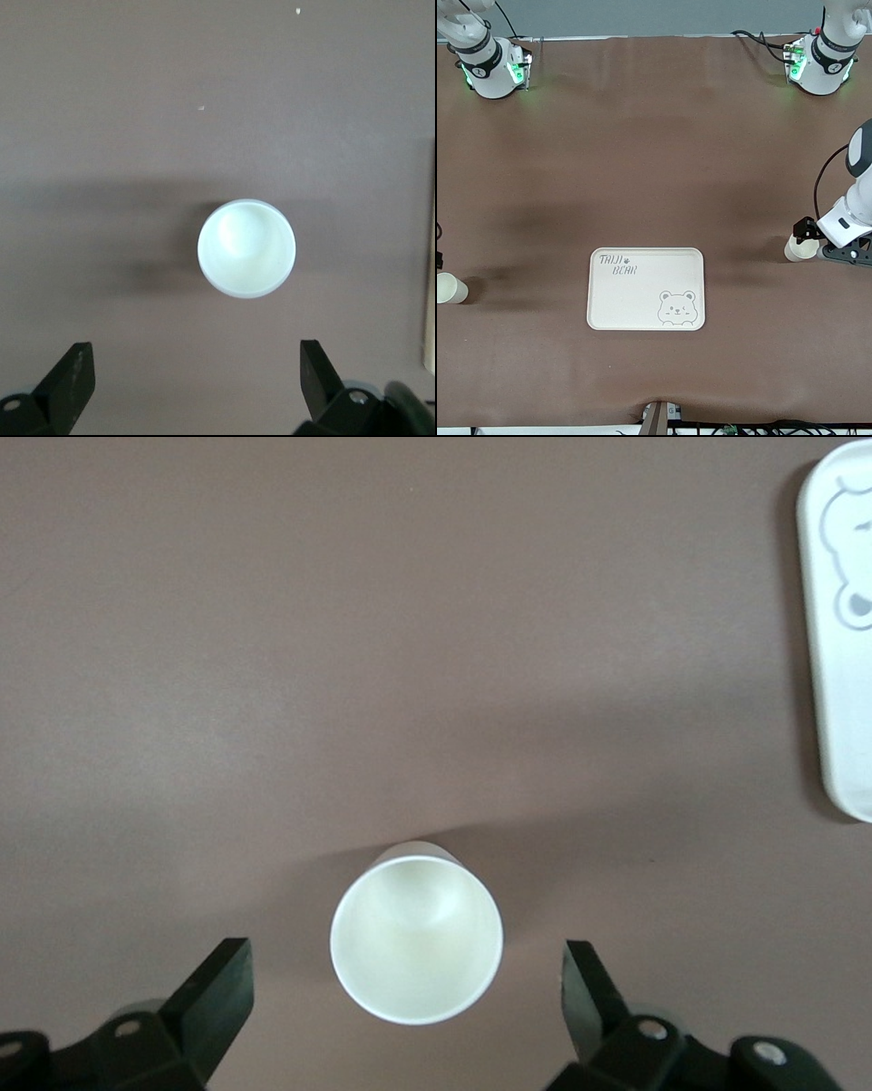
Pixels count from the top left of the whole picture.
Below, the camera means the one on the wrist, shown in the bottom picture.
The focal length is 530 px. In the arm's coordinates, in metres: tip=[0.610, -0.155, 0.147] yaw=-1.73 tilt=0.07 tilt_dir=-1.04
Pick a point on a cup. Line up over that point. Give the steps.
Cup: at (416, 939)
Spot straight below the gripper: (410, 864)
Error right in the image ~ 0.002 m
Error up in the image ~ -0.043 m
Image right, in the arm's axes = (cos(yaw), sin(yaw)) = (cos(-1.73), sin(-1.73)) = (-0.159, -0.987)
Image up, in the arm's axes = (-sin(yaw), cos(yaw)) = (0.987, -0.159)
Move = error right * image right + error up * image up = 0.002 * (-0.159, -0.987) + (-0.043) * (0.987, -0.159) = (-0.043, 0.005) m
Goal = tip + move = (0.610, -0.155) + (-0.043, 0.005) = (0.567, -0.150) m
Distance to move = sqrt((-0.043)**2 + 0.005**2) = 0.043 m
Lined up to begin with (within 0.02 m)? 0.043 >= 0.02, so no
